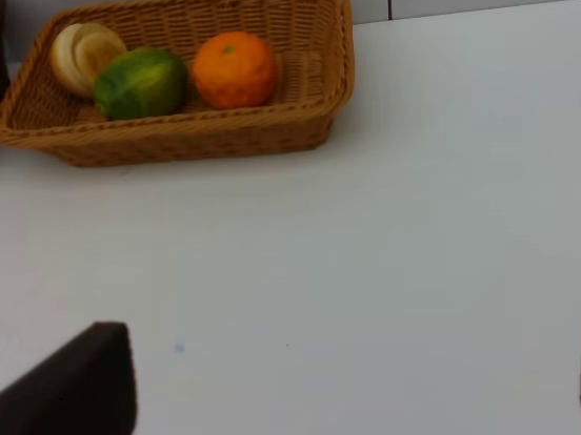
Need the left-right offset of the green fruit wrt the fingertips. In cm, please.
left by 16.0

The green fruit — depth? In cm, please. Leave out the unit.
52.2

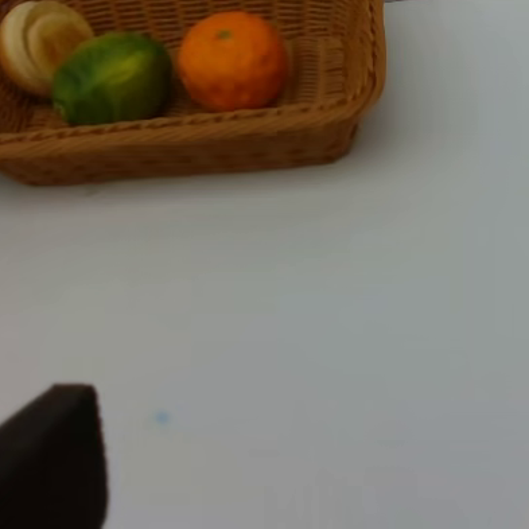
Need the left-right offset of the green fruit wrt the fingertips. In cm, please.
left by 16.0

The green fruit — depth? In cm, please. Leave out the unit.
52.1

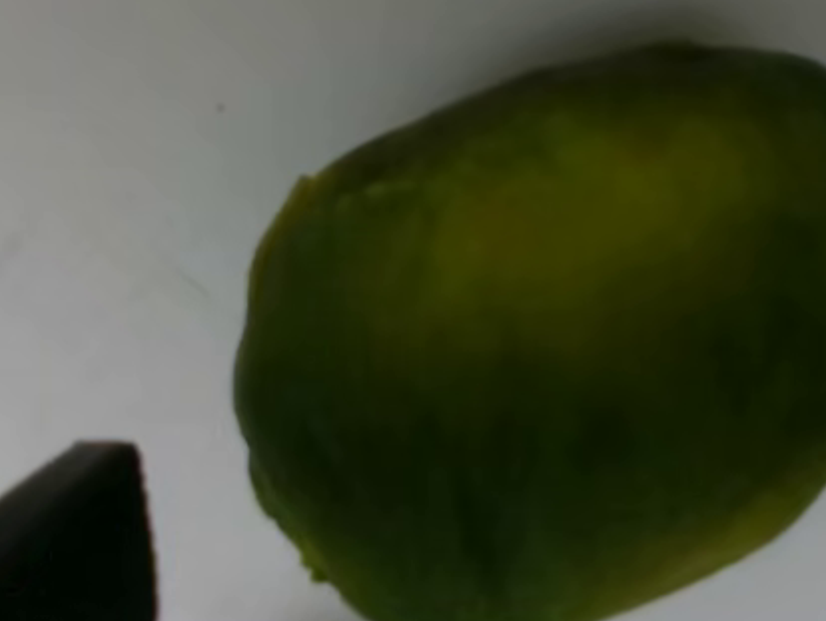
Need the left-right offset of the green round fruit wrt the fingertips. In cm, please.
left by 0.3

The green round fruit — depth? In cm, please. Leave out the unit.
12.3

